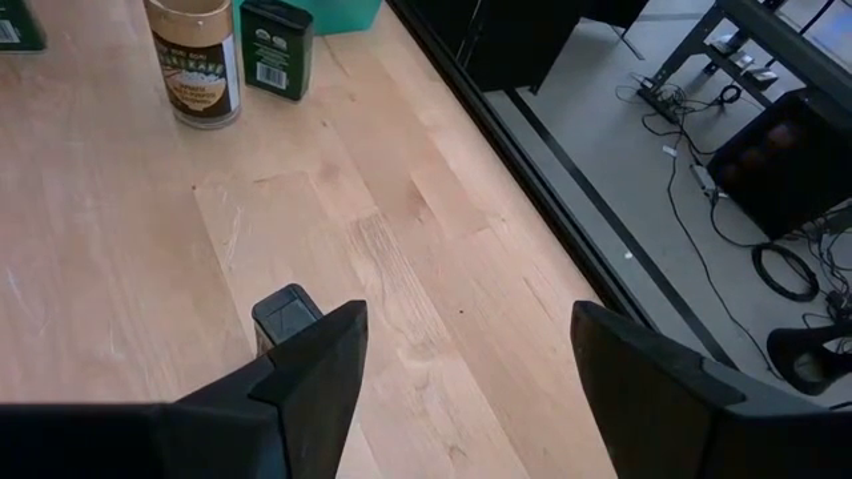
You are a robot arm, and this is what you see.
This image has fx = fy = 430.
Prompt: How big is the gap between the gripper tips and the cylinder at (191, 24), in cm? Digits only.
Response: 31.6

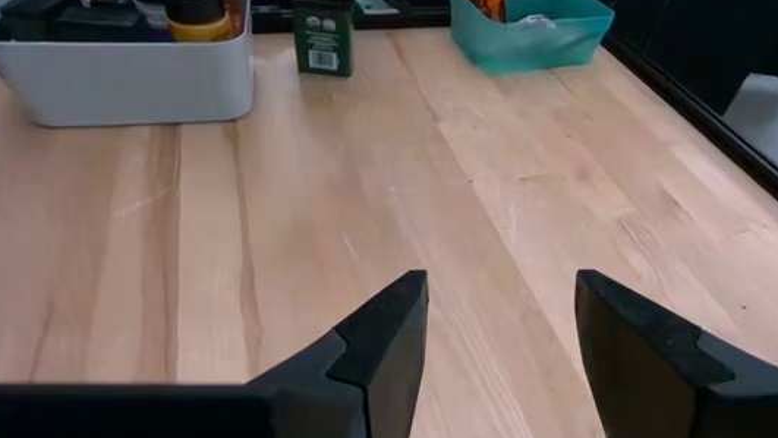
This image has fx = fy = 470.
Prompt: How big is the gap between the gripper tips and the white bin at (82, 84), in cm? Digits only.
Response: 43.1

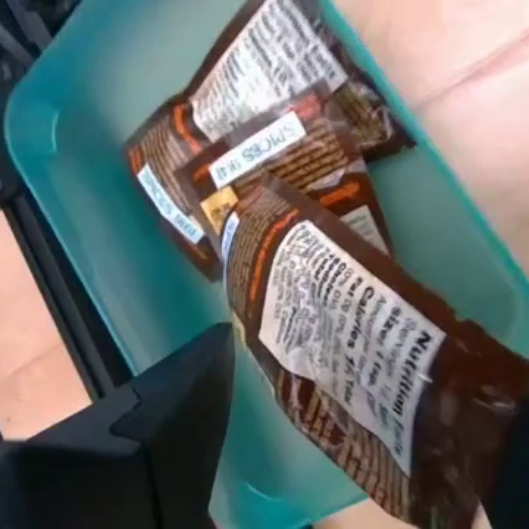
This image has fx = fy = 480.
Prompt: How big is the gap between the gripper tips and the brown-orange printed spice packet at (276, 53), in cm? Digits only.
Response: 11.5

